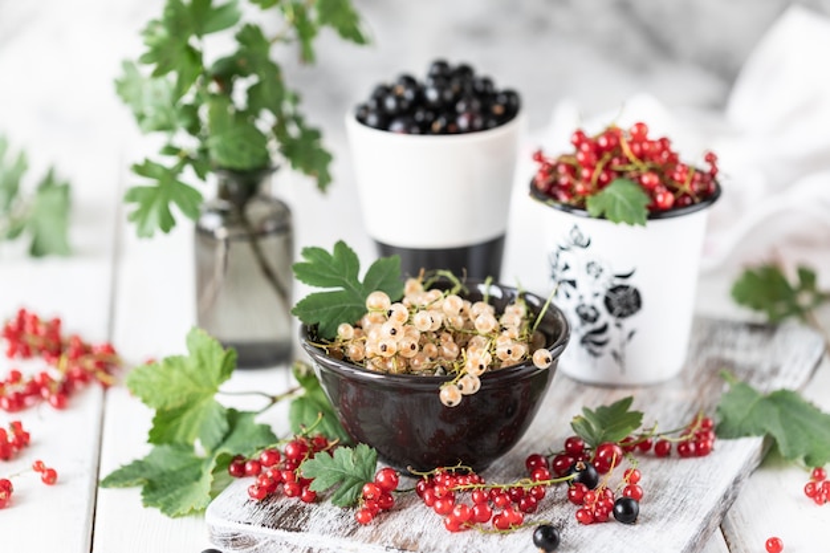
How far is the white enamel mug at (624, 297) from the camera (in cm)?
96.3
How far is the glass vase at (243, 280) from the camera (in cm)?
102.4
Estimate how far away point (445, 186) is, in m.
1.023
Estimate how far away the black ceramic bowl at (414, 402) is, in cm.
84.8
